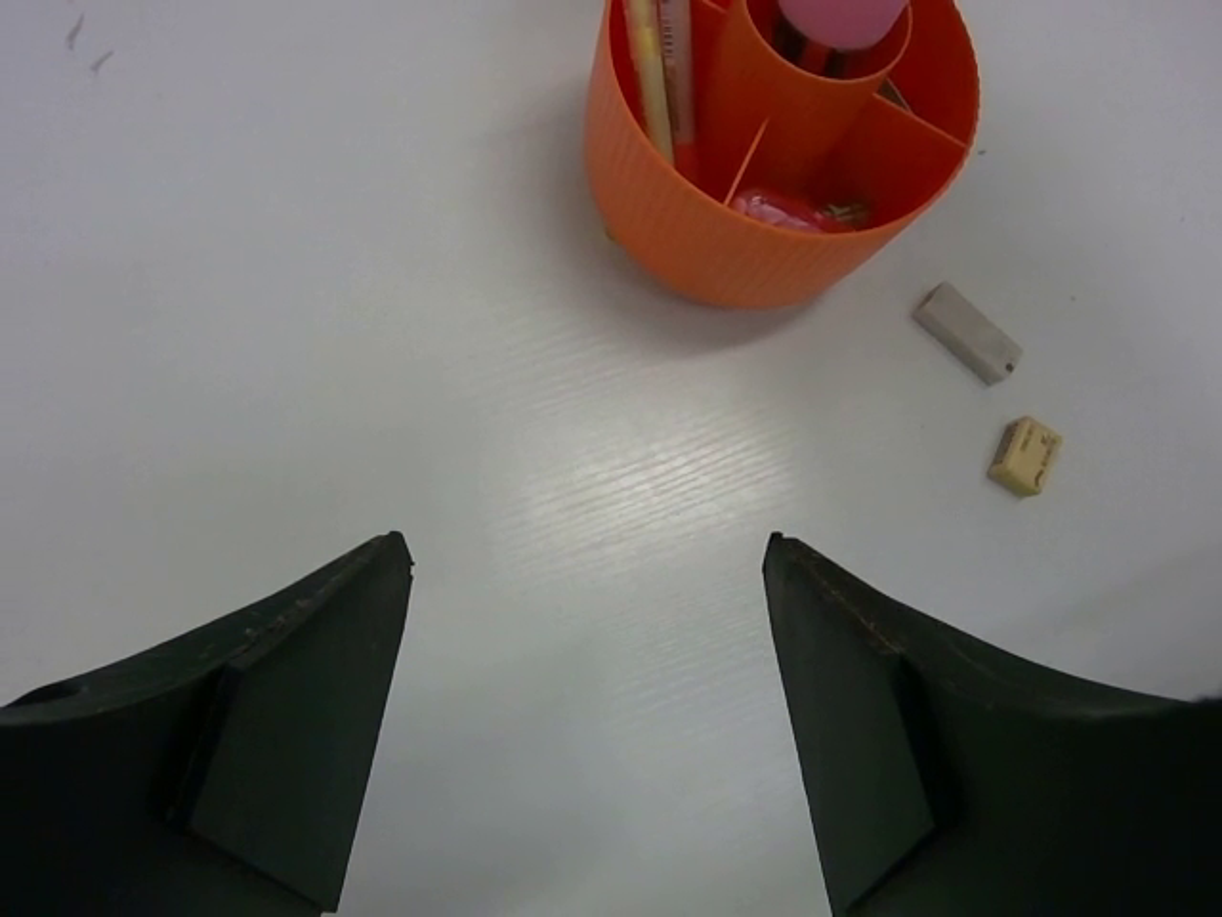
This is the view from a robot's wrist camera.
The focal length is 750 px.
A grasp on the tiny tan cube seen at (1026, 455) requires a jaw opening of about 2.6 centimetres.
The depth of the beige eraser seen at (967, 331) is 36.6 centimetres.
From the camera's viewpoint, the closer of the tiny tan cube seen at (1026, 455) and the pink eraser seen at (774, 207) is the pink eraser.
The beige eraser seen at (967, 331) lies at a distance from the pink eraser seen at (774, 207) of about 13.6 centimetres.
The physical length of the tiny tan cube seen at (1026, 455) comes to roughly 3.7 centimetres.
